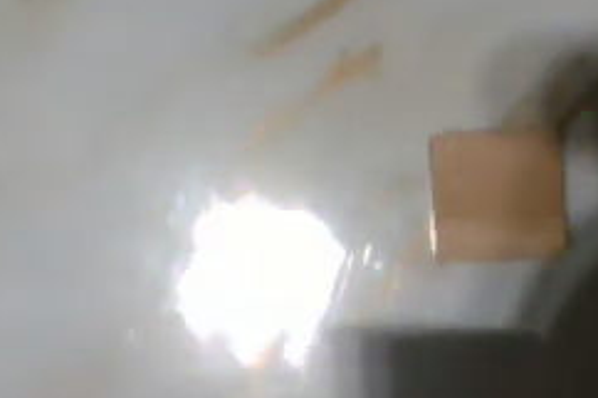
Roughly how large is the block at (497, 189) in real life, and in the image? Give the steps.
True span ≈ 3.0 cm
Edge pixels: (495, 132), (501, 261)
Span in pixels = sqrt((501 - 495)^2 + (261 - 132)^2) = 129 px
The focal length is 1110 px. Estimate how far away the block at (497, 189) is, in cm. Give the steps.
Distance from the camera = focal length * true span / span in pixels = 1110 * 3.0 / 129 = 25.8 cm
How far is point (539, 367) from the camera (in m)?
0.285
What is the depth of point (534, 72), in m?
0.286
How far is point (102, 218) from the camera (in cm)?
28.9
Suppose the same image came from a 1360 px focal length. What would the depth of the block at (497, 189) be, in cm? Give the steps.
Distance from the camera = focal length * true span / span in pixels = 1360 * 3.0 / 129 = 31.6 cm
